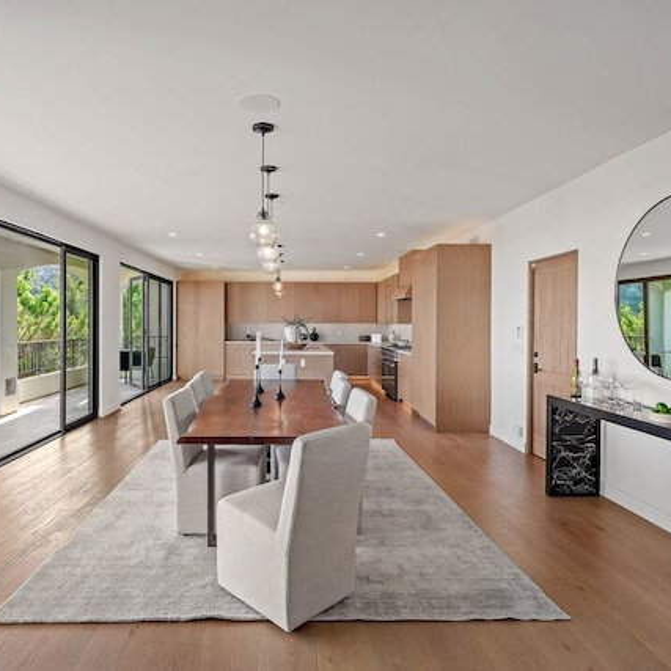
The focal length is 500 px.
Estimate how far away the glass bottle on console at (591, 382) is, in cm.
371.5
